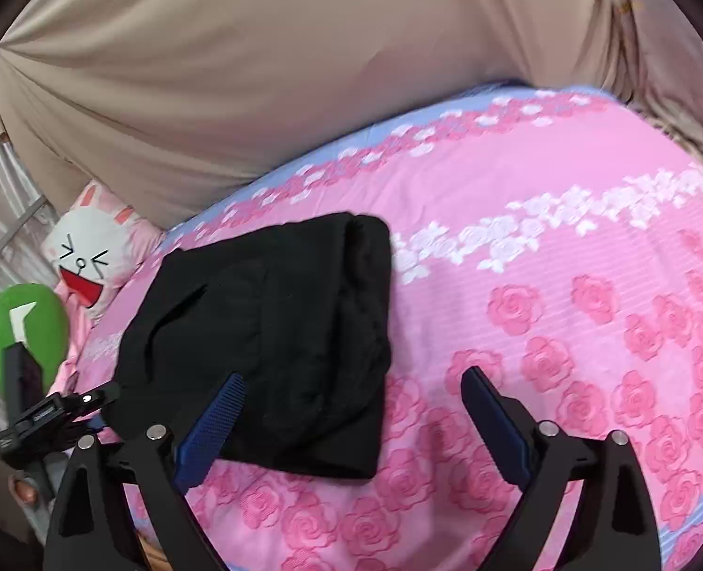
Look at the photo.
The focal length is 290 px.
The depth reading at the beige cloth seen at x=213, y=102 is 0.407 m.
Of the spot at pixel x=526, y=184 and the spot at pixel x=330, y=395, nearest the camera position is the spot at pixel x=330, y=395.
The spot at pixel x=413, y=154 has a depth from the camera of 0.366 m.
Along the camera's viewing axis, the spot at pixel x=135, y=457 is 0.051 m out.
